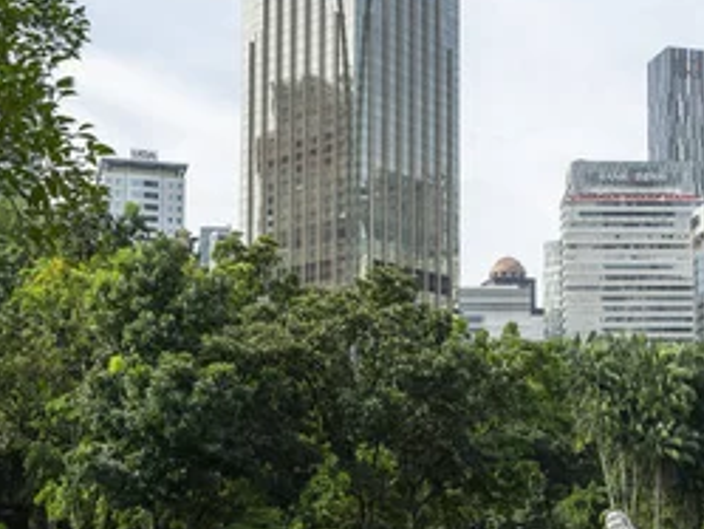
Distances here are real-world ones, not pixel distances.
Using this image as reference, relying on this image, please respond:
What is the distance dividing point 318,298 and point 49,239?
42204mm

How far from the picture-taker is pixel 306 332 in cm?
4927

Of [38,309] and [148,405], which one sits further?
[38,309]

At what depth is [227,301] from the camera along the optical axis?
47.6 metres

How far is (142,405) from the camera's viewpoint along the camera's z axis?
41590 millimetres

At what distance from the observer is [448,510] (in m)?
58.5

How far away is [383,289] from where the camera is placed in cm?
5417

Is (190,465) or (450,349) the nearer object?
(190,465)

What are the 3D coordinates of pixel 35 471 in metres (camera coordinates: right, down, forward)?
(-14.20, 9.36, 58.72)

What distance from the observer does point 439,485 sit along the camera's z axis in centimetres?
5425

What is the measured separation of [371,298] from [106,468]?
51.7ft

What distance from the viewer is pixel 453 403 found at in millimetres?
50132

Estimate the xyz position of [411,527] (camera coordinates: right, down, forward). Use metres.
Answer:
(2.46, 10.89, 52.34)

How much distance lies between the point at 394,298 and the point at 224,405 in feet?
45.3

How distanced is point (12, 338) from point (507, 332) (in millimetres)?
33255

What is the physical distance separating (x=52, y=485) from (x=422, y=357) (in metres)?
15.5

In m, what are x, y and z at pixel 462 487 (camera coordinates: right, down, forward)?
(4.94, 10.01, 56.56)

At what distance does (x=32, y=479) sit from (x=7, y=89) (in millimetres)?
55912

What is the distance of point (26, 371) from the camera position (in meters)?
50.8

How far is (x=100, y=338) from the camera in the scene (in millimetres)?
46632
